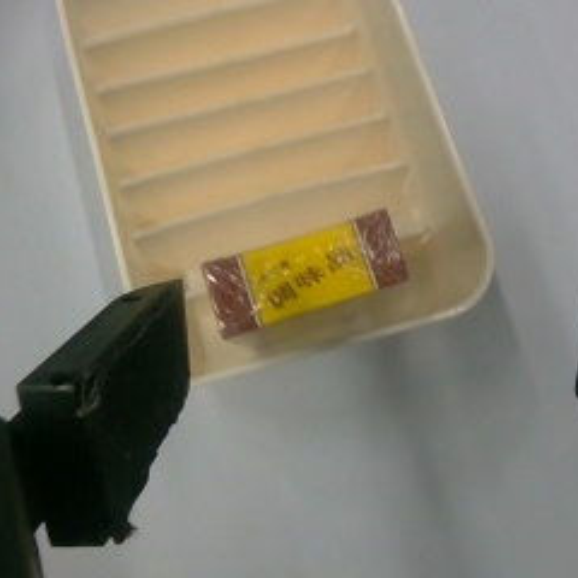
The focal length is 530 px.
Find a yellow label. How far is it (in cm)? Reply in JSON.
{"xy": [309, 273], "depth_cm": 15.5}
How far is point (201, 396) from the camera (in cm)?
26.8
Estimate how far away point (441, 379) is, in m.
0.276
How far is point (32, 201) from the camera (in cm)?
28.3
